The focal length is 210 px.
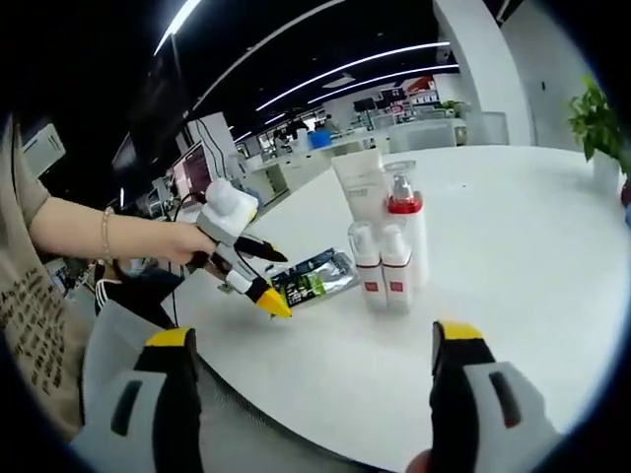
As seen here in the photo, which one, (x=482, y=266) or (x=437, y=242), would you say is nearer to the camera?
(x=482, y=266)

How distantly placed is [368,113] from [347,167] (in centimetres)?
498.5

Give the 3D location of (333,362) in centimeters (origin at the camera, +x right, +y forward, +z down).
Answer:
(2.3, 20.6, 14.5)

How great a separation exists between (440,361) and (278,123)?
19.057 feet

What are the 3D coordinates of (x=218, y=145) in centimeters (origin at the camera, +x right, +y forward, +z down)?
(-199.5, 372.4, -189.7)

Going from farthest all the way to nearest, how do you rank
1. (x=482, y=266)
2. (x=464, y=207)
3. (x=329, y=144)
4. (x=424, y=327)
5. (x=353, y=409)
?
(x=329, y=144), (x=464, y=207), (x=482, y=266), (x=424, y=327), (x=353, y=409)

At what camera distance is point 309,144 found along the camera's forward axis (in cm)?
284.5

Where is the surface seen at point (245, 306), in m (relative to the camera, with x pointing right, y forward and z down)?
(-0.126, 0.351, 0.131)

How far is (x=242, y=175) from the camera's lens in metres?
3.691

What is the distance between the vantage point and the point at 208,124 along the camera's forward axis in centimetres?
365.8

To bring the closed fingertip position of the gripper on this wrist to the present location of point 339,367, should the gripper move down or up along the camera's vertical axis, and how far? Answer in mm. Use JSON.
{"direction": "down", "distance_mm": 92}

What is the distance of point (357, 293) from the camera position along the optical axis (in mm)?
290

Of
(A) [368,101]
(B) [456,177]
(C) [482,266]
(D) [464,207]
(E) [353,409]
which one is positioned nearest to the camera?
(E) [353,409]

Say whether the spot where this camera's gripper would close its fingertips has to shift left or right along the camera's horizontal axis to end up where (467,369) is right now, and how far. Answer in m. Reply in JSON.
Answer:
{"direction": "right", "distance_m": 0.044}

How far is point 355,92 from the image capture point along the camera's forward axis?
14.440 feet

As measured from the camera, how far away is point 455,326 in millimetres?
75

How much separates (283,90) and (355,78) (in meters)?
1.898

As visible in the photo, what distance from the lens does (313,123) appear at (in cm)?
502.2

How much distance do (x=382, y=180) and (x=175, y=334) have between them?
0.738ft

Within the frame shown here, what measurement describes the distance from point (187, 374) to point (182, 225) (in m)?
0.230

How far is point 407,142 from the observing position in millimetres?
1030

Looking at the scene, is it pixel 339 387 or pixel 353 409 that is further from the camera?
pixel 339 387

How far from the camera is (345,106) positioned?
467.6cm

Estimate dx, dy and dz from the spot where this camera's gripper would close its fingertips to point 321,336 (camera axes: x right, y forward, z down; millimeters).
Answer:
(-1, 117, 74)

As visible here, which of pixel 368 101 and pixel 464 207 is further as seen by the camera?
pixel 368 101

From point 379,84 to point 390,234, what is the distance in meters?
5.785

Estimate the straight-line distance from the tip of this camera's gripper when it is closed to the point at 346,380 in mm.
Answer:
113
